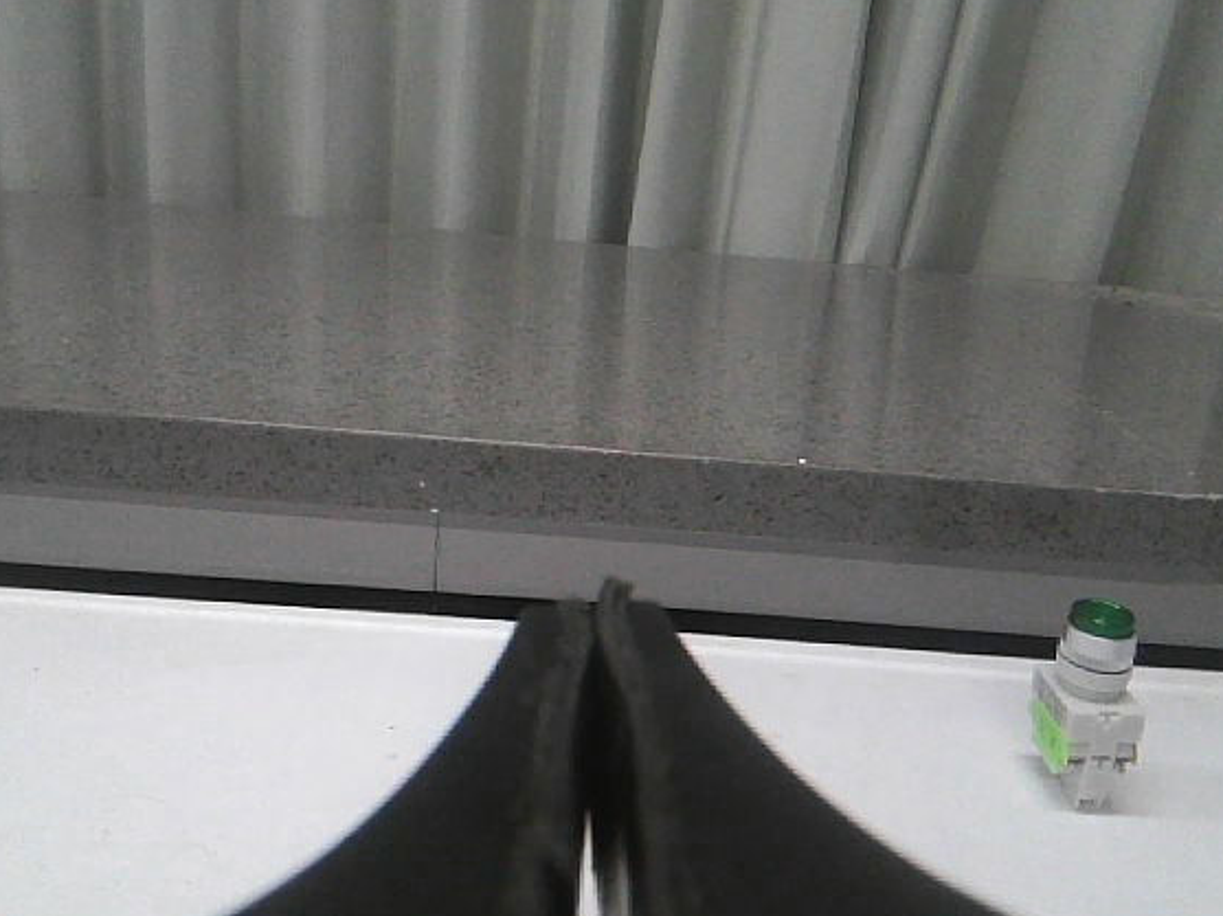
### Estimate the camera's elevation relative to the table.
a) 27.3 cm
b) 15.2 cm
a

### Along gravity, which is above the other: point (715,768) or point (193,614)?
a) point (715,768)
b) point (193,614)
a

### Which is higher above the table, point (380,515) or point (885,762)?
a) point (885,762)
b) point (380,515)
b

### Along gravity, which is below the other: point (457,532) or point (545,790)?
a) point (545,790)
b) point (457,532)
b

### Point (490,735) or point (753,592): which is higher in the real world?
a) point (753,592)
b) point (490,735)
b

